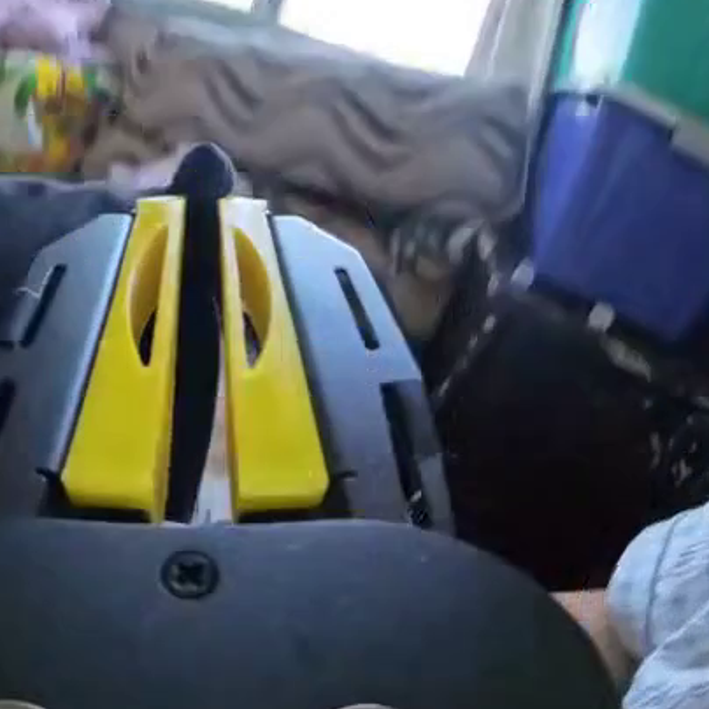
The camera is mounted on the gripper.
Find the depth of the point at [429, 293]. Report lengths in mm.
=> About 1105 millimeters.
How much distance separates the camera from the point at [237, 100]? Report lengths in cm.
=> About 101.0 centimeters.
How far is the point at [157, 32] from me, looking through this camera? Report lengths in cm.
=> About 103.6 centimeters.
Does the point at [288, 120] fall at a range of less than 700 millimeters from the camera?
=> No.
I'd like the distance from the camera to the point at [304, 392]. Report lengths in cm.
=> About 8.2 centimeters.
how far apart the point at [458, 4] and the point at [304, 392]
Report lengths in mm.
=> About 1565 millimeters.
